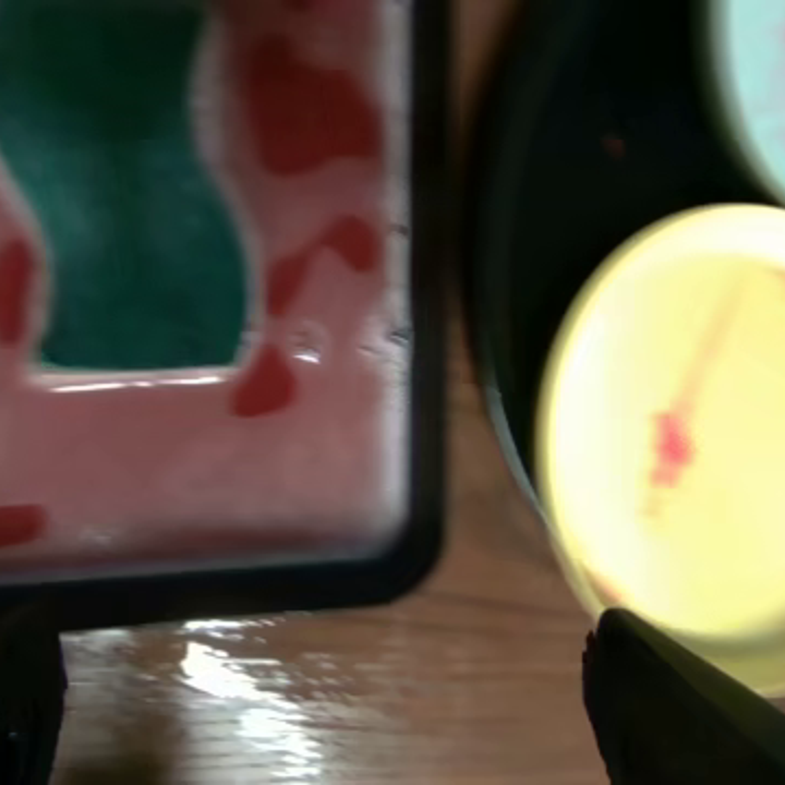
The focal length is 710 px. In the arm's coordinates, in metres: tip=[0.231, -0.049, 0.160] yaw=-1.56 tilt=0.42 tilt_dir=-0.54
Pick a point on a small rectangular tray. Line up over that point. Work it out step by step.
Small rectangular tray: at (125, 182)
Going straight down, the gripper lands at: (215, 442)
Gap right in the picture ≈ -0.031 m
Gap up in the picture ≈ 0.089 m
Picture right, in the arm's axes = (cos(yaw), sin(yaw)) = (cos(-1.56), sin(-1.56)) = (0.011, -1.000)
Picture up, in the arm's axes = (-sin(yaw), cos(yaw)) = (1.000, 0.011)
Move = gap right × picture right + gap up × picture up = -0.031 × (0.011, -1.000) + 0.089 × (1.000, 0.011) = (0.089, 0.032) m
Goal = tip + move = (0.231, -0.049) + (0.089, 0.032) = (0.320, -0.017) m
Distance to move = √(0.089² + 0.032²) = 0.095 m
Already lined up (within 0.02 m)? 0.095 ≥ 0.02, so no
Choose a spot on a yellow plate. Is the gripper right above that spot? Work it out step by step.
Yellow plate: at (744, 373)
Going straight down, the gripper lands at: (215, 442)
Gap right in the picture ≈ 0.219 m
Gap up in the picture ≈ 0.025 m
Picture right, in the arm's axes = (cos(yaw), sin(yaw)) = (cos(-1.56), sin(-1.56)) = (0.011, -1.000)
Picture up, in the arm's axes = (-sin(yaw), cos(yaw)) = (1.000, 0.011)
Move = gap right × picture right + gap up × picture up = 0.219 × (0.011, -1.000) + 0.025 × (1.000, 0.011) = (0.027, -0.219) m
Goal = tip + move = (0.231, -0.049) + (0.027, -0.219) = (0.258, -0.268) m
Distance to move = √(0.027² + (-0.219)²) = 0.221 m
Lined up (within 0.02 m)? 0.221 ≥ 0.02, so no
